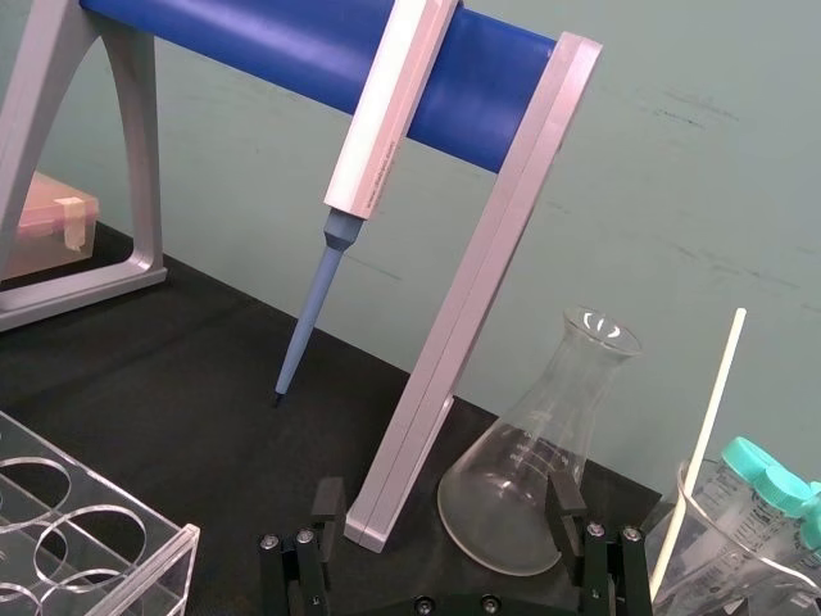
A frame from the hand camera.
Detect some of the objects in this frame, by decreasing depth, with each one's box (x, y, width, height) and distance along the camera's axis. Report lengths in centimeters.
pink plastic box: [3, 172, 96, 108], 39.6 cm
glass beaker: [437, 308, 203, 268], 27.6 cm
glass beaker: [653, 461, 165, 155], 24.5 cm
blue pipette stand: [0, 0, 599, 551], 24.3 cm
pipette: [275, 0, 184, 406], 21.8 cm

